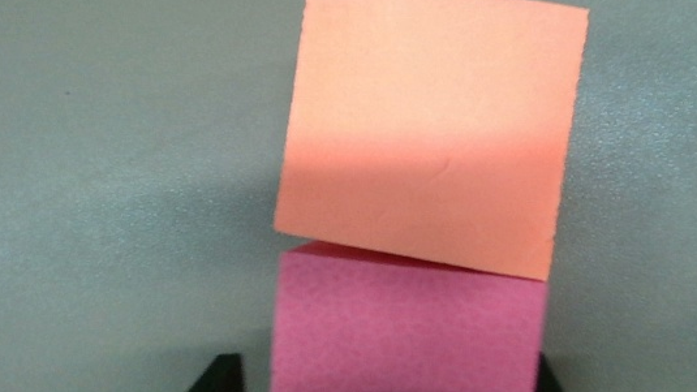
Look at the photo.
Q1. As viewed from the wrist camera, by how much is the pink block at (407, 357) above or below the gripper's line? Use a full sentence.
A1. In the eye-in-hand camera, the up/down gap between the gripper's aim and the pink block at (407, 357) is 0.027 m up.

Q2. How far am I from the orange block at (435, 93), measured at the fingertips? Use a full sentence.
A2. The orange block at (435, 93) is located 0.098 m from the end effector's fingertips.

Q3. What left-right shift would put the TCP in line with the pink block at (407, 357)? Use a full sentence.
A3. The arm's lateral step to align the jaws with the pink block at (407, 357) is 0.009 m right.

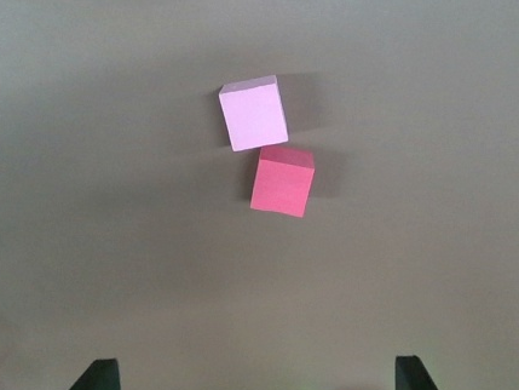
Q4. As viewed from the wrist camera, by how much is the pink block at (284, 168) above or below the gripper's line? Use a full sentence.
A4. In the eye-in-hand camera, the up/down gap between the gripper's aim and the pink block at (284, 168) is 0.047 m up.

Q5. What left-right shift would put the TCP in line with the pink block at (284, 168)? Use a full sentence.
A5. The arm's lateral step to align the jaws with the pink block at (284, 168) is 0.009 m right.

